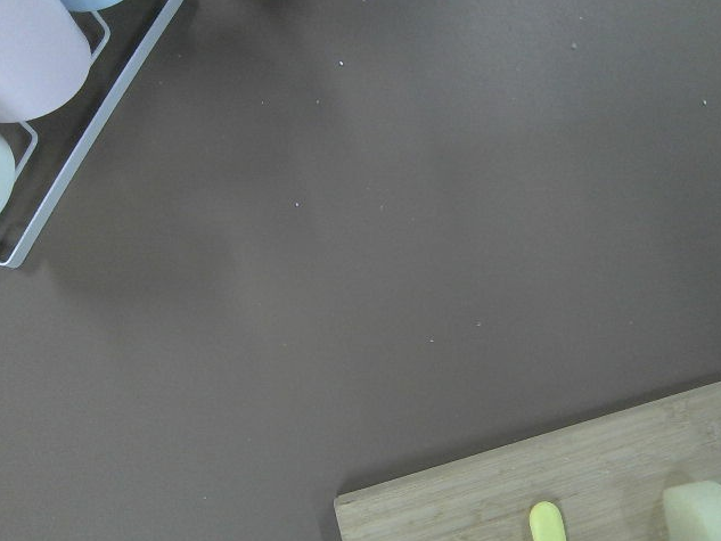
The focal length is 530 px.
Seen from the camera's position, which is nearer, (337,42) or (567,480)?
(567,480)

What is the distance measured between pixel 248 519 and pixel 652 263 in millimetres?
339

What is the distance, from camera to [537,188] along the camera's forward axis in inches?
15.47

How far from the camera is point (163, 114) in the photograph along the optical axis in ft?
1.218

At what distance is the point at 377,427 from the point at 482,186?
188 mm

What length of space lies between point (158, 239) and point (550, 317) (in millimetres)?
280

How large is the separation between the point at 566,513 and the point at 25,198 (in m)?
0.413

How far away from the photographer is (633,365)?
0.383 m

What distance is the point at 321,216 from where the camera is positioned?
37.3 cm

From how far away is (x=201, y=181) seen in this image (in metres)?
0.368

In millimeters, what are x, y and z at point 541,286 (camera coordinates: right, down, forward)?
(131, 12, 384)

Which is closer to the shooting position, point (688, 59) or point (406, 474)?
point (406, 474)

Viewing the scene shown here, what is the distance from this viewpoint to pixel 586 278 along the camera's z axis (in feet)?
1.272

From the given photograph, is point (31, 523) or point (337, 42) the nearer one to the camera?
point (31, 523)

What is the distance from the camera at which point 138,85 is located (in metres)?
0.372

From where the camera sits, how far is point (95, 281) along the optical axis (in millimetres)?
352

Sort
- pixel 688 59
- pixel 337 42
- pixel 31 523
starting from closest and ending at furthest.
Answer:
pixel 31 523 → pixel 337 42 → pixel 688 59

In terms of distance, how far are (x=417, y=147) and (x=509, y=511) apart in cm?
25.7

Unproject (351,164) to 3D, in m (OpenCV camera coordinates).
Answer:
(-0.007, -0.076, 0.381)

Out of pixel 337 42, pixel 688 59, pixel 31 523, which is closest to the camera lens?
pixel 31 523

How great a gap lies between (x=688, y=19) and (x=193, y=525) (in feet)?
1.736

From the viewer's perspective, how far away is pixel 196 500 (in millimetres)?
340

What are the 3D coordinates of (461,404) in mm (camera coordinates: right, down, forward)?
(70, 93, 366)
